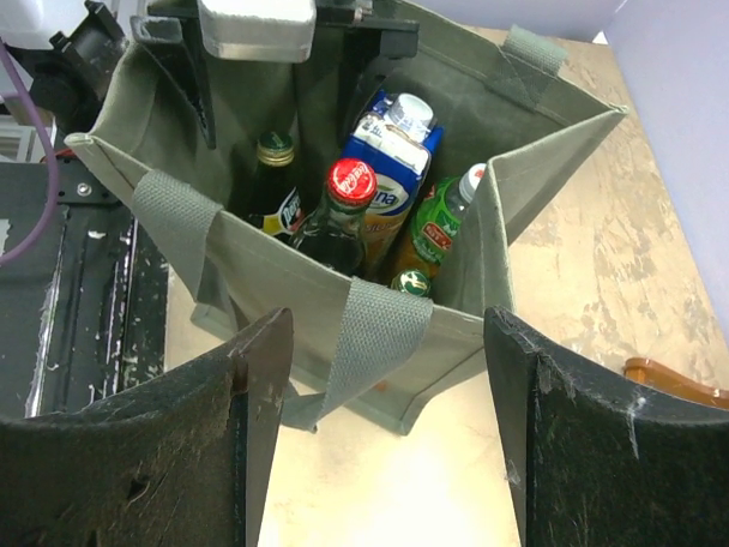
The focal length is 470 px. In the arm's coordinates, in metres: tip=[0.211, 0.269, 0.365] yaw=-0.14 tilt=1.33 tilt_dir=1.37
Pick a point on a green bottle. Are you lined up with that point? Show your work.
Green bottle: pixel (446, 217)
Going straight down, the gripper lands at: (346, 367)
Offset right in the image ≈ 0.092 m
Offset up in the image ≈ 0.145 m
Image right, in the arm's axes = (cos(yaw), sin(yaw)) = (cos(-0.14), sin(-0.14)) = (0.990, -0.140)
Image up, in the arm's axes = (-sin(yaw), cos(yaw)) = (0.140, 0.990)
Move = offset right × image right + offset up × image up = 0.092 × (0.990, -0.140) + 0.145 × (0.140, 0.990) = (0.111, 0.131) m
New position = tip + move = (0.211, 0.269) + (0.111, 0.131) = (0.322, 0.400) m
Length of the move = √(0.111² + 0.131²) = 0.172 m
Lined up (within 0.02 m)? 0.172 ≥ 0.02, so no
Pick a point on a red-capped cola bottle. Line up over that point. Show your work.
Red-capped cola bottle: pixel (350, 181)
Going straight down, the gripper lands at: (346, 367)
Offset right in the image ≈ -0.003 m
Offset up in the image ≈ 0.097 m
Image right, in the arm's axes = (cos(yaw), sin(yaw)) = (cos(-0.14), sin(-0.14)) = (0.990, -0.140)
Image up, in the arm's axes = (-sin(yaw), cos(yaw)) = (0.140, 0.990)
Move = offset right × image right + offset up × image up = -0.003 × (0.990, -0.140) + 0.097 × (0.140, 0.990) = (0.011, 0.096) m
New position = tip + move = (0.211, 0.269) + (0.011, 0.096) = (0.222, 0.365) m
Length of the move = √(0.011² + 0.096²) = 0.097 m
Lined up to begin with (within 0.02 m)? 0.097 ≥ 0.02, so no
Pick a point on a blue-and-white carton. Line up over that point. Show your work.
Blue-and-white carton: pixel (390, 139)
Going straight down, the gripper lands at: (346, 367)
Offset right in the image ≈ 0.031 m
Offset up in the image ≈ 0.169 m
Image right, in the arm's axes = (cos(yaw), sin(yaw)) = (cos(-0.14), sin(-0.14)) = (0.990, -0.140)
Image up, in the arm's axes = (-sin(yaw), cos(yaw)) = (0.140, 0.990)
Move = offset right × image right + offset up × image up = 0.031 × (0.990, -0.140) + 0.169 × (0.140, 0.990) = (0.054, 0.163) m
New position = tip + move = (0.211, 0.269) + (0.054, 0.163) = (0.265, 0.432) m
Length of the move = √(0.054² + 0.163²) = 0.172 m
Lined up to begin with (within 0.02 m)? 0.172 ≥ 0.02, so no
